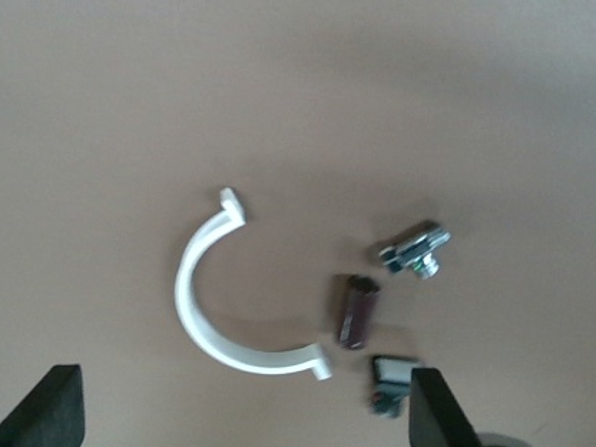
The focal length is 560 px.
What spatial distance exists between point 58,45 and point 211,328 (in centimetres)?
27.5

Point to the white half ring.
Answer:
(189, 304)

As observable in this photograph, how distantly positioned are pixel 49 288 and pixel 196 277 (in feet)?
0.43

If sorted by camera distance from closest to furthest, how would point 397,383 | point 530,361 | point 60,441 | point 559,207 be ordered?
1. point 60,441
2. point 559,207
3. point 397,383
4. point 530,361

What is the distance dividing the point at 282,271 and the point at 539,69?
26.9cm

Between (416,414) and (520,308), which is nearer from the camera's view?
(416,414)

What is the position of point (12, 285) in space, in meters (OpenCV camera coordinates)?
(-0.255, 0.055, 0.489)

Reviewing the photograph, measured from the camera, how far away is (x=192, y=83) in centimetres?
42.4

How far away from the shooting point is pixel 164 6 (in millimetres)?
399

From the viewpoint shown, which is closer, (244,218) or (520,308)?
(244,218)

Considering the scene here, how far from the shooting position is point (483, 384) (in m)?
0.56

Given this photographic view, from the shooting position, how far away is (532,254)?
1.651ft

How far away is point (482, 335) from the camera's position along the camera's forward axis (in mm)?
538

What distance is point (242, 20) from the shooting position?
1.333 feet

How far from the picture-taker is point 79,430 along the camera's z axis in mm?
159

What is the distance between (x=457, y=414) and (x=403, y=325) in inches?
16.05

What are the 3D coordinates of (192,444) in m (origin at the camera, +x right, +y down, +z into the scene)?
(-0.107, 0.224, 0.574)

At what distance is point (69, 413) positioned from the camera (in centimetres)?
14.7
